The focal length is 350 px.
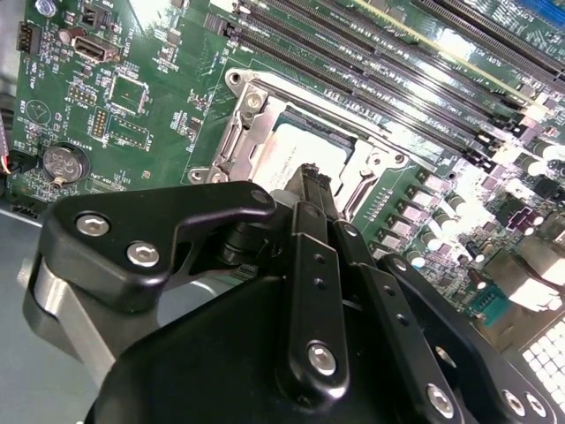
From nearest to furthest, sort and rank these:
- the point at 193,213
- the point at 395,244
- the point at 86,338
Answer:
the point at 86,338 < the point at 193,213 < the point at 395,244

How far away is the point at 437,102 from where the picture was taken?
170mm

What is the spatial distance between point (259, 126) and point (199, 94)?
0.034 metres

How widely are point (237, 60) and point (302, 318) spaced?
5.24 inches

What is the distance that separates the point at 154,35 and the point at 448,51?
135 mm

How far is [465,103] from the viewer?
17.0cm

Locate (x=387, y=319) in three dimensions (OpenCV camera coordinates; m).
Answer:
(0.025, 0.026, 0.081)

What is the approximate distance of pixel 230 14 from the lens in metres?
0.146

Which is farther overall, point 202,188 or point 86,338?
point 202,188

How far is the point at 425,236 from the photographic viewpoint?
0.673 feet

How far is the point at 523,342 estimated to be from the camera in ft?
0.666

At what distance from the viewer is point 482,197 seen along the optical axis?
196 mm

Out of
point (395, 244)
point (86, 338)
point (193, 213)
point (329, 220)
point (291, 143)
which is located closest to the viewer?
point (86, 338)

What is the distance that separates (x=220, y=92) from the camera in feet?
0.559

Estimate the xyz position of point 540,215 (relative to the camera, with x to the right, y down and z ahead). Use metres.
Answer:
(0.142, 0.004, 0.189)

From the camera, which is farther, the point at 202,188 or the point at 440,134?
the point at 440,134

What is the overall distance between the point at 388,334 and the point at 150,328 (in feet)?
0.167

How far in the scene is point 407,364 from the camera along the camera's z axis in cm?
7.0

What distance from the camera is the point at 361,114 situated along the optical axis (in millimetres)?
173

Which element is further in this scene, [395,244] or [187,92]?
[395,244]

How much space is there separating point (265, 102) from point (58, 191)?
0.423 feet

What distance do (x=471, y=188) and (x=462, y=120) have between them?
42 mm

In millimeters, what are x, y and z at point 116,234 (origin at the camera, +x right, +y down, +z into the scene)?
(-34, 5, 72)
